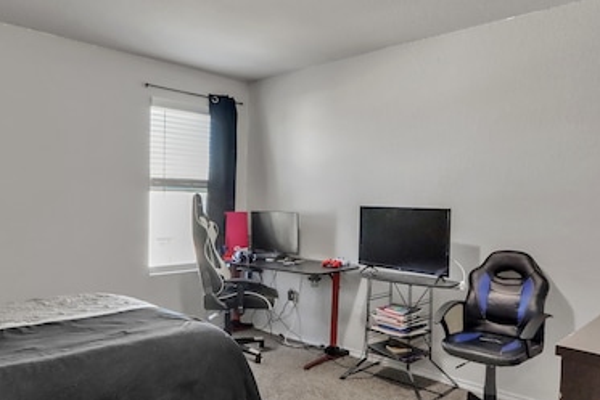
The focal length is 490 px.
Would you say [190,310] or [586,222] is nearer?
[586,222]

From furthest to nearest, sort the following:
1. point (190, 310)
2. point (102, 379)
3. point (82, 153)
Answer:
point (190, 310) > point (82, 153) > point (102, 379)

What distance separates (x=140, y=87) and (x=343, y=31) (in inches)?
70.8

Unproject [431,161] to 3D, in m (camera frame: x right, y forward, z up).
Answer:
(0.98, 3.74, 0.29)

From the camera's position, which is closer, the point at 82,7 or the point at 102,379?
the point at 102,379

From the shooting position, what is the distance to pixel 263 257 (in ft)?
14.6

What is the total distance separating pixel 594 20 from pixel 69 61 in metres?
3.59

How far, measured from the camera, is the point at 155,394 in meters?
2.10

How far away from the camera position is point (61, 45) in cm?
364

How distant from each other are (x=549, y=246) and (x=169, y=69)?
333 cm

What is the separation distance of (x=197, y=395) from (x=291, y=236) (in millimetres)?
2211

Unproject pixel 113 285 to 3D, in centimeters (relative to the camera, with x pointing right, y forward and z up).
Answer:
(-155, 395, -71)

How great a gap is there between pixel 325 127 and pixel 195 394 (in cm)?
275

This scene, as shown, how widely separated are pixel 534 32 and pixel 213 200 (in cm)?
295

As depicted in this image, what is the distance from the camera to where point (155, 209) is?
172 inches

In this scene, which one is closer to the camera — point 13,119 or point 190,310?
point 13,119

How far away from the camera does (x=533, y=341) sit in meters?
2.86

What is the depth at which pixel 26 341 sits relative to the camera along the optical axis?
212cm

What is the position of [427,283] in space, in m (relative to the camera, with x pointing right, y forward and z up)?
(0.85, 3.36, -0.57)

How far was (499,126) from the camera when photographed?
341 cm

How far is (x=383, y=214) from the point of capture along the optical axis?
12.2 feet

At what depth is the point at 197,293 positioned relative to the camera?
15.0 feet

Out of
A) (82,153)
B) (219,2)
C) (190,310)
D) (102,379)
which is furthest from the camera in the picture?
(190,310)
